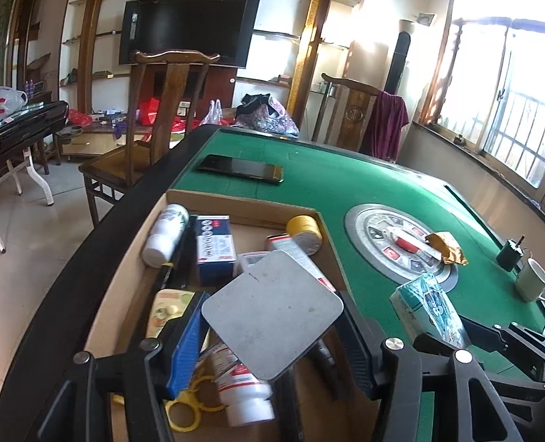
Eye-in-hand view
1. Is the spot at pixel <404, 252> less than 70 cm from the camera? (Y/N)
Y
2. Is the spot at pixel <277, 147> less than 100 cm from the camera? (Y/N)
Y
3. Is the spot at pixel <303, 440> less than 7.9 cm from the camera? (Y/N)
N
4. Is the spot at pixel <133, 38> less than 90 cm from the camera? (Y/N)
N
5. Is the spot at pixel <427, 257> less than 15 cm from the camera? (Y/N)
N
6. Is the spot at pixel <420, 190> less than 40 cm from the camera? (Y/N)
N
